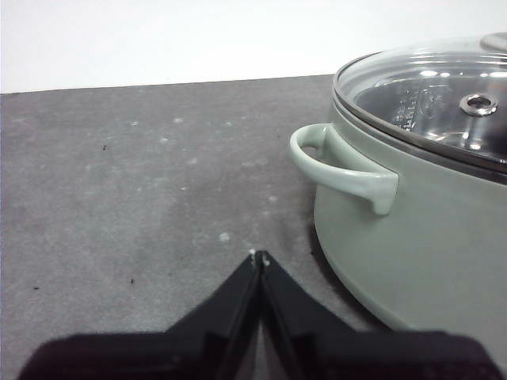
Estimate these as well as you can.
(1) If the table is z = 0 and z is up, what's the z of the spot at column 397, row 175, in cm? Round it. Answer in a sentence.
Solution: Measured up from the table, the spot at column 397, row 175 is at 12 centimeters.
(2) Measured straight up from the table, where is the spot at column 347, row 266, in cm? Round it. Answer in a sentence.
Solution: The spot at column 347, row 266 is 4 centimeters above the table.
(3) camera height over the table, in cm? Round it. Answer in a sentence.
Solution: The lens's height over the table is 22 centimeters.
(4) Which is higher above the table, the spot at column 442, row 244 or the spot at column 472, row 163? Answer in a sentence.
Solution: The one that's higher is the spot at column 472, row 163.
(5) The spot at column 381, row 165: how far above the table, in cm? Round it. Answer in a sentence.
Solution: Relative to the table, the height of the spot at column 381, row 165 is 12 centimeters.
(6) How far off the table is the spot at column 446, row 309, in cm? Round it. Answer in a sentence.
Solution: Relative to the table, the height of the spot at column 446, row 309 is 6 centimeters.
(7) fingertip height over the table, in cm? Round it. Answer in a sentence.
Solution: To bring its tips level with the table, the hand must descend 12 centimeters.
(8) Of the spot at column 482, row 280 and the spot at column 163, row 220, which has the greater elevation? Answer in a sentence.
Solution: Of the spot at column 482, row 280 and the spot at column 163, row 220, the spot at column 482, row 280 is higher.
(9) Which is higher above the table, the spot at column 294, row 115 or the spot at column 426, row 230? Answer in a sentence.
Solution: Of the spot at column 294, row 115 and the spot at column 426, row 230, the spot at column 426, row 230 is higher.
